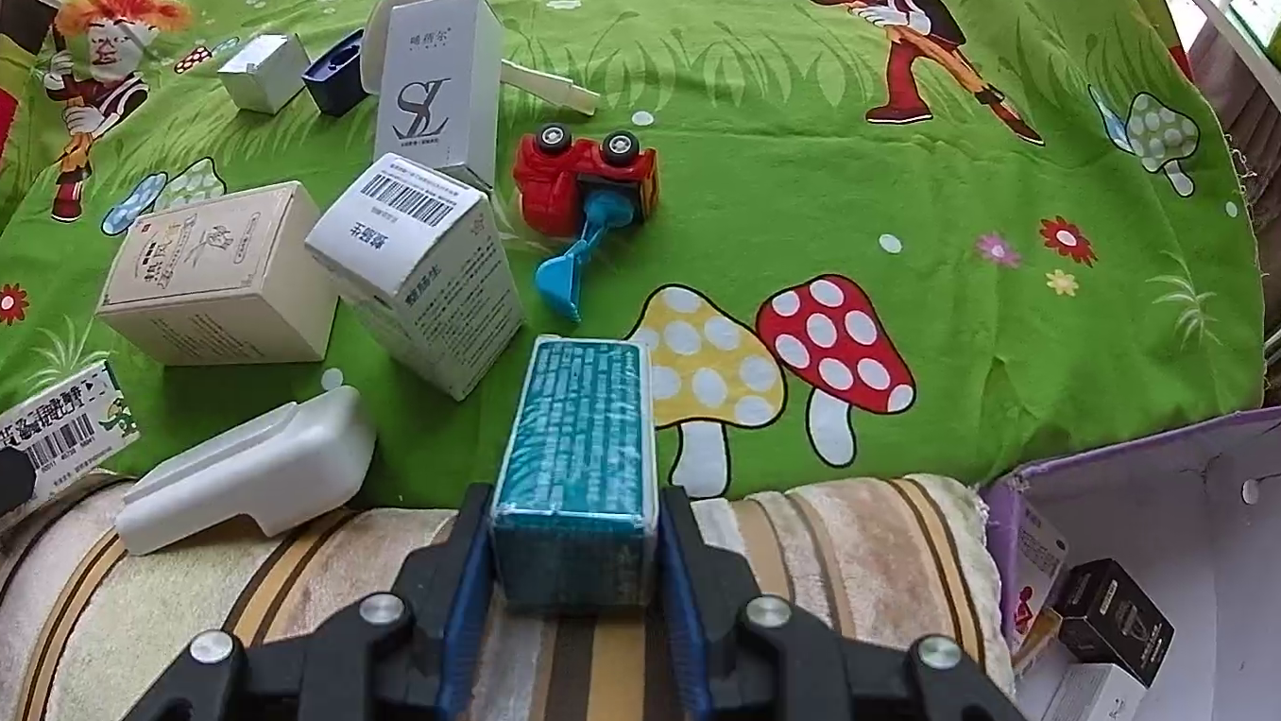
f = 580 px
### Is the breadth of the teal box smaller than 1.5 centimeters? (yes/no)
no

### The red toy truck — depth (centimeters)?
20.3 centimeters

